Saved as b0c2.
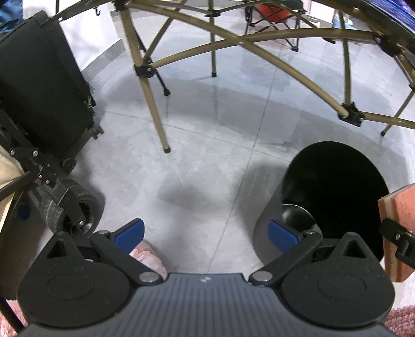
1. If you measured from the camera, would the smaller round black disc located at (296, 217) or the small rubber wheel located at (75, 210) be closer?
The small rubber wheel.
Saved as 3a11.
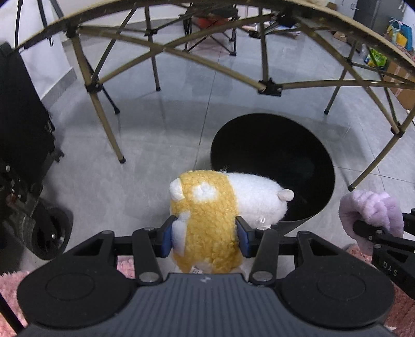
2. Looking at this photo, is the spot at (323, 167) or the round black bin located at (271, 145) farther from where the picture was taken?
The round black bin located at (271, 145).
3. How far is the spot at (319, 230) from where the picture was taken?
500 millimeters.
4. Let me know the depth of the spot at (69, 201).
537 millimeters.
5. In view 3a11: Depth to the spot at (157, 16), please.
1401 millimeters.
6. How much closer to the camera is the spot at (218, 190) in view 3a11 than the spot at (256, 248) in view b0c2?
277 millimeters.
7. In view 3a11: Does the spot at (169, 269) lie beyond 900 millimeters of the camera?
Nope.
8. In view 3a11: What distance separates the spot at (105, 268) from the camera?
58 millimeters.
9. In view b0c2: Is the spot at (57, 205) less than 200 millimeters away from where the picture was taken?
Nope.
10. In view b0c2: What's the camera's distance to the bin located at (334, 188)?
351 millimeters.
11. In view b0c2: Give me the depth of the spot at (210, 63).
833 millimeters.
